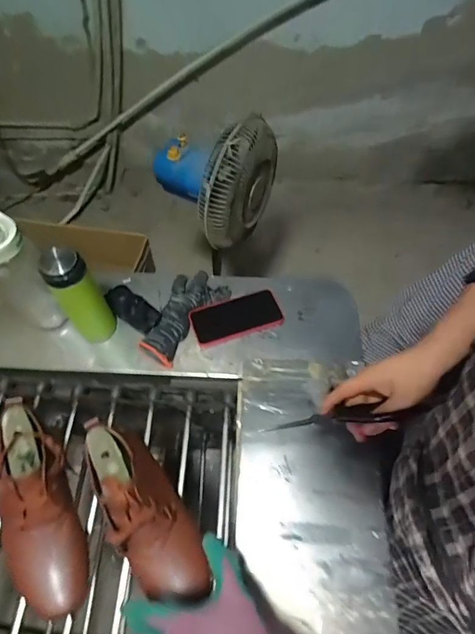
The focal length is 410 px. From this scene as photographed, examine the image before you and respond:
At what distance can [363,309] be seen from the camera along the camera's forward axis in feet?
7.54

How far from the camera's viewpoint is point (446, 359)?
0.44m

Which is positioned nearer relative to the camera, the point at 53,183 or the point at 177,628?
the point at 177,628

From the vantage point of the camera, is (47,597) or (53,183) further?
(53,183)

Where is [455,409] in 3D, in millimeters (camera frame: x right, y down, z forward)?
(196, 84, 367)

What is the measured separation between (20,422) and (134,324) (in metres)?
0.23

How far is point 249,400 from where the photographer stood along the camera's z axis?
654 mm

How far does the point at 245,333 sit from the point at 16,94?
1.26 m

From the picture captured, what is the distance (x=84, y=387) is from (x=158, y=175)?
17.43 inches

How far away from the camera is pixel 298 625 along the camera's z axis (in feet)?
1.65

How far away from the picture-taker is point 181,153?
81.7 cm

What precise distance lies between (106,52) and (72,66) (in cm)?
11.9

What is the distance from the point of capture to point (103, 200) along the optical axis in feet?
5.64

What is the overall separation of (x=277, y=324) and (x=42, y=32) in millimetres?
1159

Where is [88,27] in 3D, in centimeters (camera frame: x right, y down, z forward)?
(-44.1, -85.7, 120.3)

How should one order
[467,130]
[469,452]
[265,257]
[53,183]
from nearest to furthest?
[469,452] → [467,130] → [53,183] → [265,257]

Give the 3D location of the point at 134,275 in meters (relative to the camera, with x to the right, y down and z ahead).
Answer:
(-0.196, -0.079, 0.772)

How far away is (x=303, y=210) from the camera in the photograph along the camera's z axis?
6.108 feet

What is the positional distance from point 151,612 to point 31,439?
279 millimetres

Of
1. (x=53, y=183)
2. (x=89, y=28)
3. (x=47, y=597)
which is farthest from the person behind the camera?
(x=53, y=183)

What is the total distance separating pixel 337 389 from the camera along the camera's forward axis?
487 mm

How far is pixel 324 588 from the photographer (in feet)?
1.71

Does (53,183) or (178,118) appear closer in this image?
(178,118)
